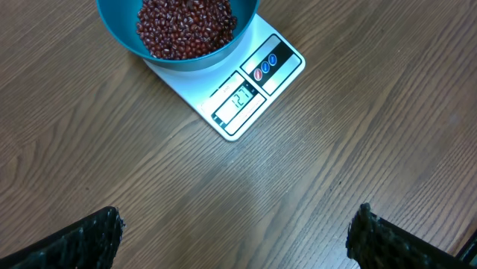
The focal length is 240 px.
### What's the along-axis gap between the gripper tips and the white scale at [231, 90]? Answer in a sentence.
The forward distance from the fingertips along the gripper's axis to the white scale is 23.5 cm.

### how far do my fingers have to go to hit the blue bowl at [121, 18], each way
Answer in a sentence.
The hand-frame displacement from the fingertips to the blue bowl is 13.2 cm left, 7.1 cm up and 22.8 cm forward.

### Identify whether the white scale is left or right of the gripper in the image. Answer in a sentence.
The lateral correction needed for the white scale is to the left.

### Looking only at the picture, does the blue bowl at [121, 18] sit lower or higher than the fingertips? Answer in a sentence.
In the picture, the blue bowl at [121, 18] appears higher than the fingertips.

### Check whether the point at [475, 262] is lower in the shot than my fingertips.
Yes.

